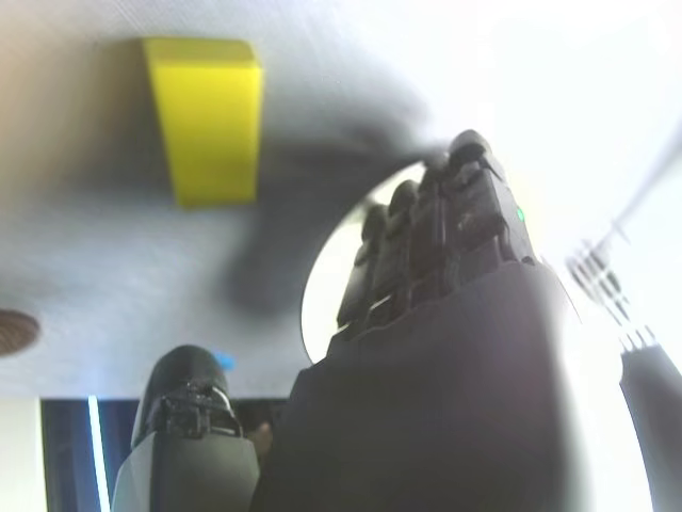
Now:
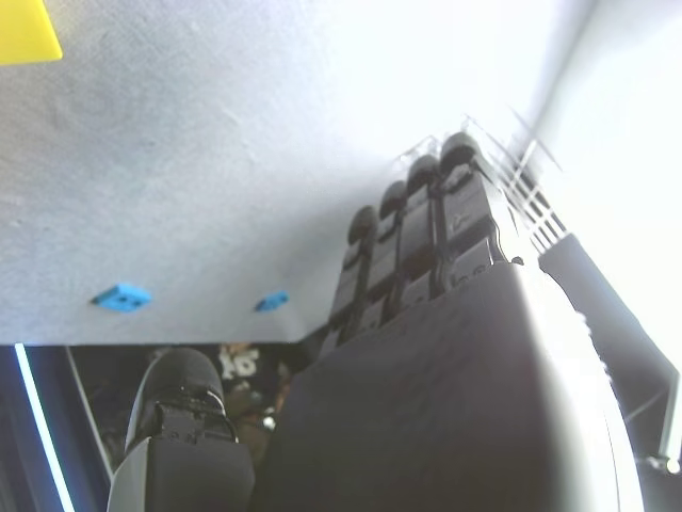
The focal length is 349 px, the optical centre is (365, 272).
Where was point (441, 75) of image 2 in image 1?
[547, 187]
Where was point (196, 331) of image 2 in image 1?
[258, 389]
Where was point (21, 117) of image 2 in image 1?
[193, 233]
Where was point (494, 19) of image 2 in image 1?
[609, 142]
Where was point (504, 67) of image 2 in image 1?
[606, 178]
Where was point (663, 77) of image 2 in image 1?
out of view
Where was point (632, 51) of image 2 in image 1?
out of view
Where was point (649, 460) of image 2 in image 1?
out of view
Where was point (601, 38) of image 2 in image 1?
out of view
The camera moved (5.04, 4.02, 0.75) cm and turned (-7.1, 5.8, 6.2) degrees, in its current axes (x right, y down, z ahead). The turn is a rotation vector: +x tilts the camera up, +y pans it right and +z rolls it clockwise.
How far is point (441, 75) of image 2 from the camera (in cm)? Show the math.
Same point in image 1: (547, 187)
Lens distortion: small
Corrected for the turn = (547, 187) rotated by (7.1, -5.8, -6.2) degrees = (498, 127)
Disparity in x = 498 - 441 = 57 px
Pixels from centre = 498 - 365 = 133 px
Depth = (focal length * move right - pixels from centre * move ahead) / disparity = (349 * 5.04 - 133 * 0.75) / 57 = (1758.96 - 99.75) / 57 = 1659.21 / 57 = 29.1 cm
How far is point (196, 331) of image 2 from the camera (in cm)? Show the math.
Same point in image 1: (258, 389)
Lens distortion: small
Corrected for the turn = (258, 389) rotated by (7.1, -5.8, -6.2) degrees = (234, 358)
Disparity in x = 234 - 196 = 38 px
Pixels from centre = 234 - 365 = -131 px
Depth = (focal length * move right - pixels from centre * move ahead) / disparity = (349 * 5.04 - (-131) * 0.75) / 38 = (1758.96 - (-98.25)) / 38 = 1857.21 / 38 = 48.9 cm
